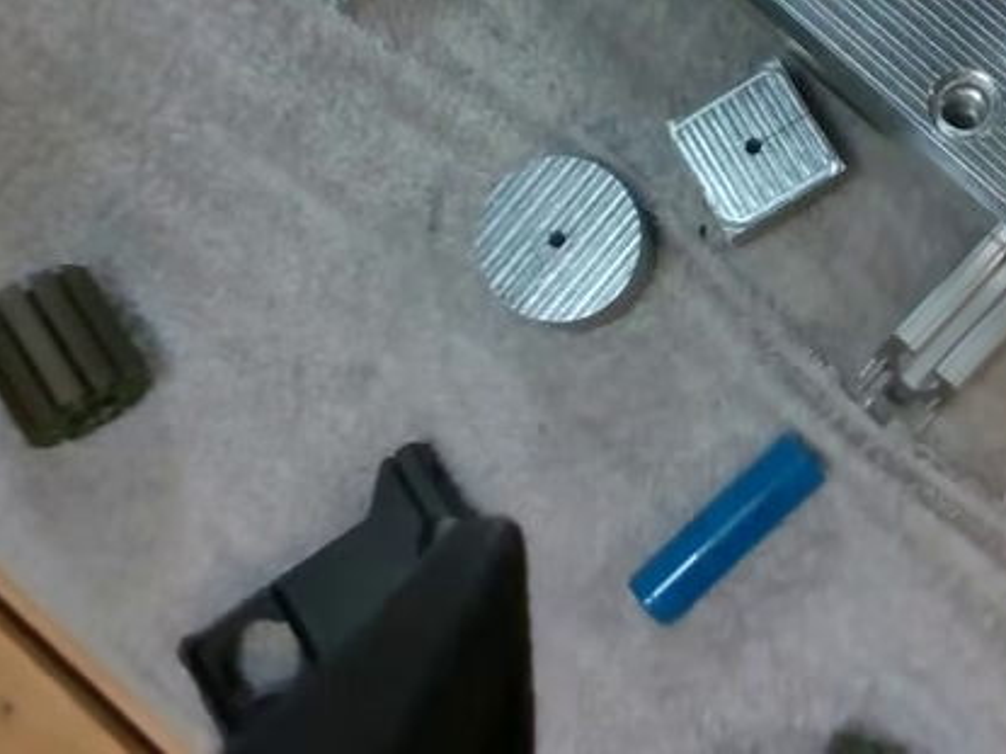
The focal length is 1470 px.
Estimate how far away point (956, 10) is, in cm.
39.9
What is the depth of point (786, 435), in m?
0.434
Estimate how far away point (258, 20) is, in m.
0.482
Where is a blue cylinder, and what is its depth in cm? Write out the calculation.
Position in the image: (776, 486)
Endpoints: (644, 608), (811, 449)
Size in the image = √((811 − 644)² + (608 − 449)²) = 231 px
Real size ≈ 6.6 cm
Distance = focal length × real size / size in the image = 1470 × 6.6 / 231 = 42.0 cm
